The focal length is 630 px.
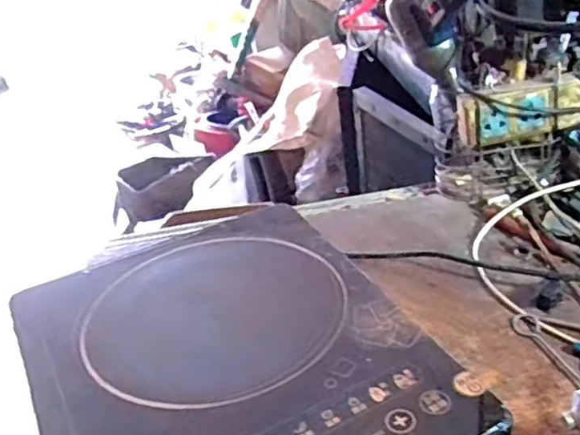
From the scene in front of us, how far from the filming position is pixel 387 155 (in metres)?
1.268

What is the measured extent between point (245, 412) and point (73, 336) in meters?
0.162

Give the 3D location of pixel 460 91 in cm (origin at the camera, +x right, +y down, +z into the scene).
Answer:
(19.2, -14.2, 70.2)

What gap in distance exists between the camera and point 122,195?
7.982 ft

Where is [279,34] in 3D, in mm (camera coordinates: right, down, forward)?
(-37, -755, 2696)

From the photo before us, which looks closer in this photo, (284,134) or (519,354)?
(519,354)

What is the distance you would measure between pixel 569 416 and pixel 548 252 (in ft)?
0.986

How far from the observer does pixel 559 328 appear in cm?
54.9

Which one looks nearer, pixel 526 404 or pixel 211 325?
pixel 526 404

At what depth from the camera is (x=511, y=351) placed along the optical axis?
532 millimetres

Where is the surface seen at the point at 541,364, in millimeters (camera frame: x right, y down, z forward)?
(214, 126, 515)

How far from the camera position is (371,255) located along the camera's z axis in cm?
68.7

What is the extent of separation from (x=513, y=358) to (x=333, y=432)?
8.00 inches

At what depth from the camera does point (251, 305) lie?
0.551 metres

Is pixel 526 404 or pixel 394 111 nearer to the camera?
pixel 526 404

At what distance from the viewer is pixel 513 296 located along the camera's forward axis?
0.601 m

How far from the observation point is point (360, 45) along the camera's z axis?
1.590 m

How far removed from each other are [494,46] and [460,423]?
0.474 m

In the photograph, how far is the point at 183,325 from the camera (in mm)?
540

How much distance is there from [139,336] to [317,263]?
0.521ft

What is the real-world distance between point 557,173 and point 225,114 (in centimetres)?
225.3

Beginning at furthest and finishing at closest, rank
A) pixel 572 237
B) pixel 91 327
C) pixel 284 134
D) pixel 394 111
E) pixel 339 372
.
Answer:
1. pixel 284 134
2. pixel 394 111
3. pixel 572 237
4. pixel 91 327
5. pixel 339 372

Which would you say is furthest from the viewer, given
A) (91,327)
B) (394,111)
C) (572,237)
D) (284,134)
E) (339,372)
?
(284,134)
